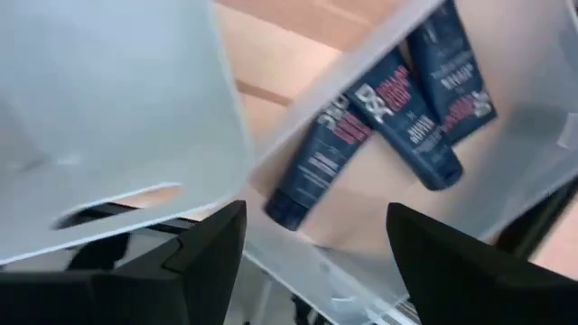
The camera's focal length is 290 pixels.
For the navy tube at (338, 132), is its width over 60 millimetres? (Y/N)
N.
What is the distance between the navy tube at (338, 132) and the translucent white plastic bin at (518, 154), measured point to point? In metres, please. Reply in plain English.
In the real scene, the navy tube at (338, 132) and the translucent white plastic bin at (518, 154) are separated by 0.122 metres, point to point.
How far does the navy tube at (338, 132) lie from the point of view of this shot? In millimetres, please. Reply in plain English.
The camera is separated from the navy tube at (338, 132) by 185 millimetres.
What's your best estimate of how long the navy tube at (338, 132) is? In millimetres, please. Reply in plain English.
The estimate for the length of the navy tube at (338, 132) is 88 millimetres.
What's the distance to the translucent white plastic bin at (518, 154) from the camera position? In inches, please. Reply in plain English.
Along the camera's viewing axis, the translucent white plastic bin at (518, 154) is 7.6 inches out.
